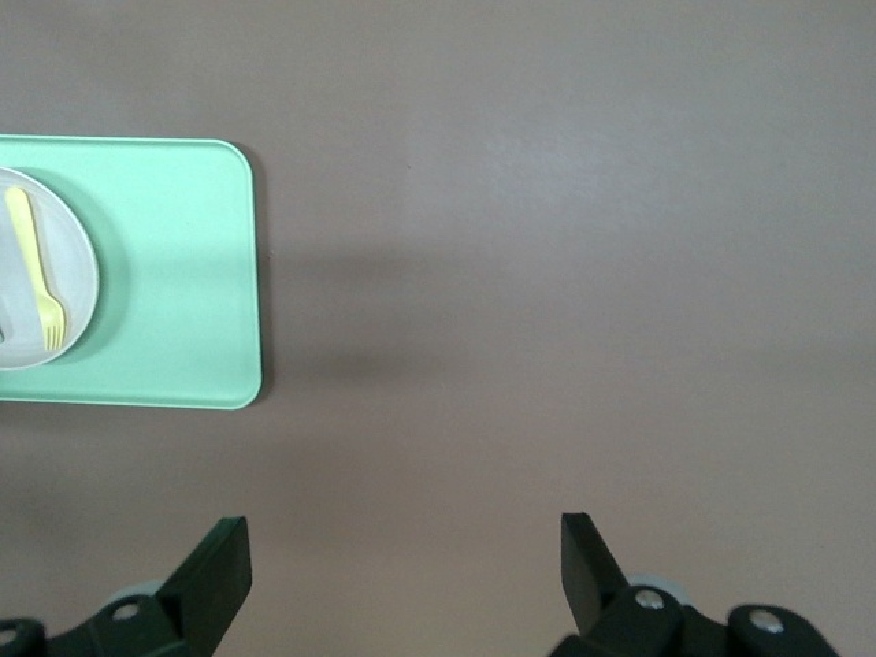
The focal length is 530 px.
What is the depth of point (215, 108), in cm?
48.9
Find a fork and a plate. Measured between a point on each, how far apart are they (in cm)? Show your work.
Fork: at (52, 320), depth ≈ 53.1 cm
Plate: at (65, 245), depth ≈ 52.0 cm
Gap in the image plane ≈ 7.7 cm
Depth gap = 53.1 - 52.0 = 1.1 cm
Total distance = √(gap in the image plane² + depth gap²) = √(7.7² + 1.1²) = 7.8 cm
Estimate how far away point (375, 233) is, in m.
0.510
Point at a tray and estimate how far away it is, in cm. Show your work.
Location: (162, 205)
Edge pixels: (130, 138), (130, 404)
Span in the image = 404 - 138 = 266 px
True span ≈ 26.9 cm
Distance = focal length · true span / span in the image = 530 · 26.9 / 266 = 53.6 cm
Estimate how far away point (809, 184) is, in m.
0.482
